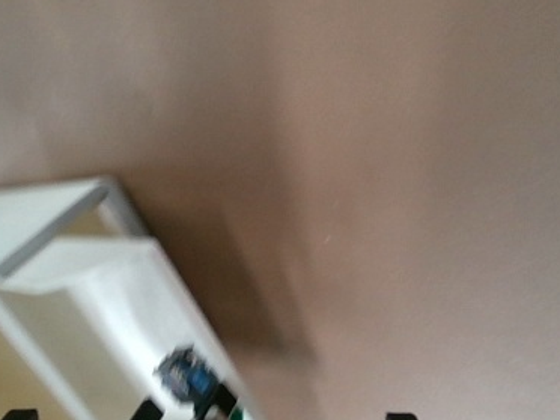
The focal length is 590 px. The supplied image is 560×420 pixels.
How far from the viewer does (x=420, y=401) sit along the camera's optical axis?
48.1 cm

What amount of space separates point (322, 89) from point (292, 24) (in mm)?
42

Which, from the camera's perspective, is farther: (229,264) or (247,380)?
(247,380)

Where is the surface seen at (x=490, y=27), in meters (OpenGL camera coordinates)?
(0.099, 0.086, -0.282)

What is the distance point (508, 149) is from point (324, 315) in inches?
8.99

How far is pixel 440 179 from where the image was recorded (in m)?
0.347

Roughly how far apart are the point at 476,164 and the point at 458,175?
1.3 cm

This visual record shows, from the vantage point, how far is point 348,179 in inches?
15.29

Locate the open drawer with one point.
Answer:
(124,292)

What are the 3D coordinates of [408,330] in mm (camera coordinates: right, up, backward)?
(96, -90, -439)

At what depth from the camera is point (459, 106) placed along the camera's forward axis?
313mm

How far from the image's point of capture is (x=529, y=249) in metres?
0.339

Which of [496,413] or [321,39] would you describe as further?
[496,413]

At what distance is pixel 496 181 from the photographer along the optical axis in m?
0.327

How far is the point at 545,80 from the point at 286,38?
5.75 inches

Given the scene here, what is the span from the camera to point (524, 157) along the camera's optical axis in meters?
0.310

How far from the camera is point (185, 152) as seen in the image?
1.542 feet

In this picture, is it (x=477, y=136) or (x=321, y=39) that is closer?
(x=477, y=136)
